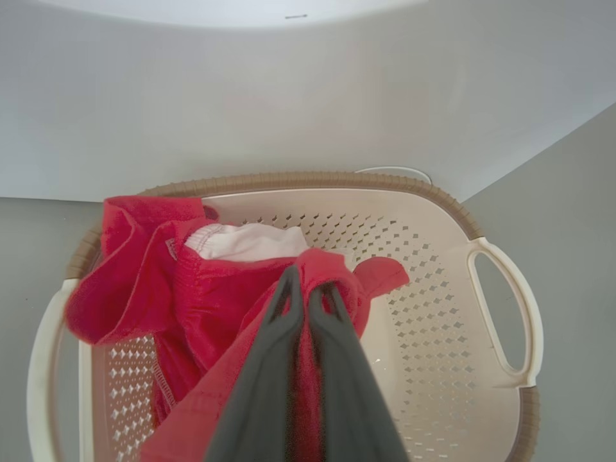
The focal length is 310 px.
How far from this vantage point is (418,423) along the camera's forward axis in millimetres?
263

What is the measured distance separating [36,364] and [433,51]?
294 mm

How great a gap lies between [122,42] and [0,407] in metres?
0.340

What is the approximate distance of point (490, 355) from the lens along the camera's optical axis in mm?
234

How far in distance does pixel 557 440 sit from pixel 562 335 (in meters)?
0.154

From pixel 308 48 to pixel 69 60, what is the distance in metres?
0.140

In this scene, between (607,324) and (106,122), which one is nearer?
(106,122)

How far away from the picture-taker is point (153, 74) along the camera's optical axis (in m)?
0.195

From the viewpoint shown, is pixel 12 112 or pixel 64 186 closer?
pixel 12 112

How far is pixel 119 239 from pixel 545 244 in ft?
2.065

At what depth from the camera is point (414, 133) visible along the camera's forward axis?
0.272m

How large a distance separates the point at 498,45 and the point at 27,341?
46.5 cm

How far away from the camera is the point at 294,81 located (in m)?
0.208

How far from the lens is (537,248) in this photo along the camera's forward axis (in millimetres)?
522

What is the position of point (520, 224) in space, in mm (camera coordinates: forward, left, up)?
(529, -367, 11)

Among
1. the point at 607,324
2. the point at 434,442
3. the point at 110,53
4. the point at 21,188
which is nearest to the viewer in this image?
the point at 110,53

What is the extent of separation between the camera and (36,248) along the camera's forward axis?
1.062ft

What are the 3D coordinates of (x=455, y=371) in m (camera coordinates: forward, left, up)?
(0.257, -0.128, -0.121)

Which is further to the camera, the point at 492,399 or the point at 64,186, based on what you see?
the point at 64,186

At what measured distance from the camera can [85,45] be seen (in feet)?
0.566

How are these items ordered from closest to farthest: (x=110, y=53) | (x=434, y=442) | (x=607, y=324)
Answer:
(x=110, y=53) → (x=434, y=442) → (x=607, y=324)

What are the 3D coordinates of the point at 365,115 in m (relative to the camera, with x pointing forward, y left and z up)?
(0.245, -0.045, 0.089)

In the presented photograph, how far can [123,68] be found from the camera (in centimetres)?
18.8
